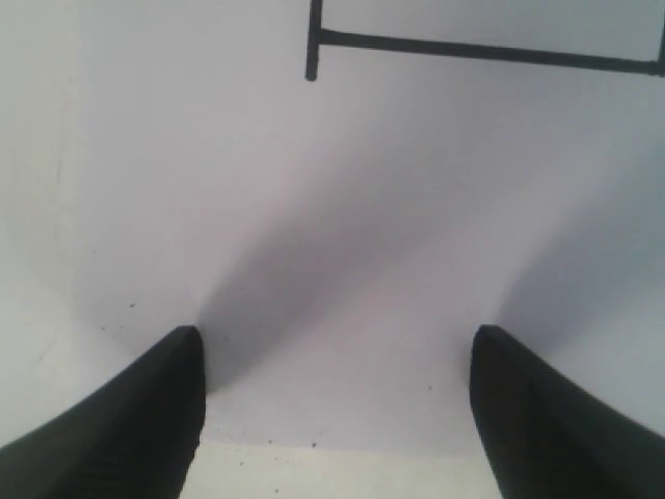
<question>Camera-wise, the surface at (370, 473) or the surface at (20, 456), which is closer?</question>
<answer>The surface at (20, 456).</answer>
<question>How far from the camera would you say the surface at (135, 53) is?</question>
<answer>4.5 inches.</answer>
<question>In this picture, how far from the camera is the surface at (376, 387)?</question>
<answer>4.8 inches.</answer>
